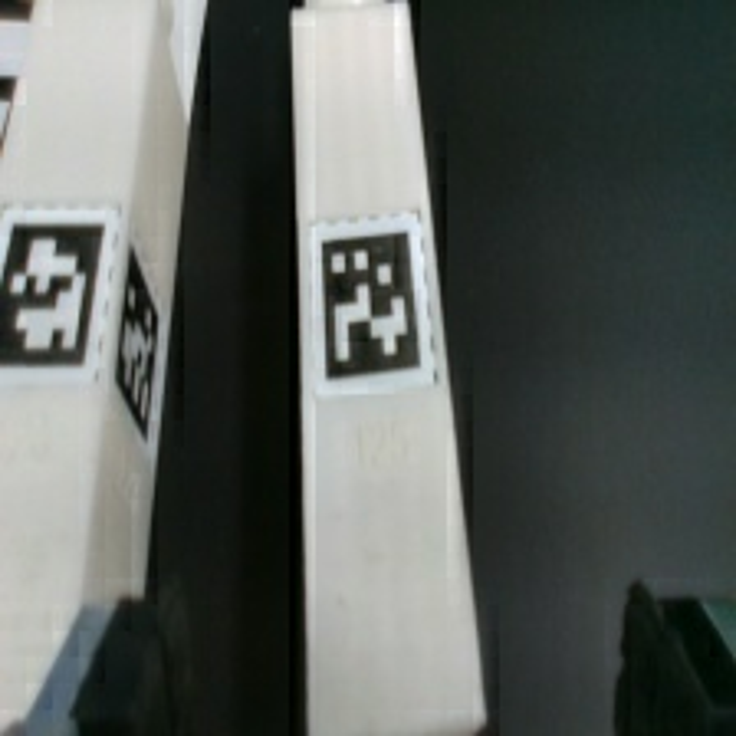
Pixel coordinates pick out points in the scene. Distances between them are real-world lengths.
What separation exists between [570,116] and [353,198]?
8.7 centimetres

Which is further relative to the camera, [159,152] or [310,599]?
[159,152]

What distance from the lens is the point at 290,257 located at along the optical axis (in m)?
0.149

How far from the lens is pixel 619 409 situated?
140mm

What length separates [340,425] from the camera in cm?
10.2

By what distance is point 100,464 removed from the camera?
0.325 ft

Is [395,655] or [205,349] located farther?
[205,349]

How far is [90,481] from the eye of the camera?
97 millimetres

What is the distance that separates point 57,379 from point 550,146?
0.139 meters

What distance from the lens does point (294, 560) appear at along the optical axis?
12.5 cm

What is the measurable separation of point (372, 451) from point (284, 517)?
0.037 m

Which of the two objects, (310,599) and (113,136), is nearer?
(310,599)

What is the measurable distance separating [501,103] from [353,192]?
0.236 feet

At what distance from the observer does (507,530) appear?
130mm

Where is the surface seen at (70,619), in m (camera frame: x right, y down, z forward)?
(-0.052, 0.025, 0.090)

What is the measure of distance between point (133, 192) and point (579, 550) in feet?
0.381

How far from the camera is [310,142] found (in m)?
0.122

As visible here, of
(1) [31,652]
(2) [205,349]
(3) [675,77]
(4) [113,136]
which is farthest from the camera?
(3) [675,77]

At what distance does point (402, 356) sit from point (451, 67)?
8.6 centimetres

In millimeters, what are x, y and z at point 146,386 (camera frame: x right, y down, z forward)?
(-54, 3, 124)

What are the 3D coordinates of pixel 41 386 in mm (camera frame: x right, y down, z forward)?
(-65, 3, 102)

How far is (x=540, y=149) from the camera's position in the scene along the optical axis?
0.164m

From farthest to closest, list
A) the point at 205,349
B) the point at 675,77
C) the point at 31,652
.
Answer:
the point at 675,77
the point at 205,349
the point at 31,652
